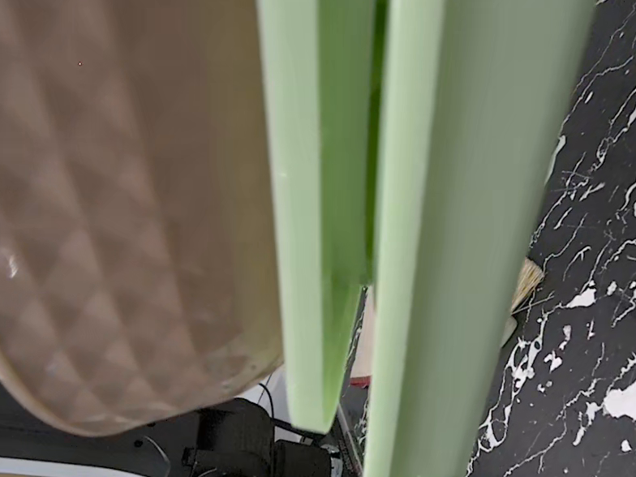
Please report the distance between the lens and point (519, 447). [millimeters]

328 mm

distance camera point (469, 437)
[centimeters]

8.3 cm

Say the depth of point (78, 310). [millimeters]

93 mm

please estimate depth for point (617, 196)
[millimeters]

321 mm

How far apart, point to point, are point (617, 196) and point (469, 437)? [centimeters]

29.7 cm

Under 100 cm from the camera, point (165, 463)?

yes

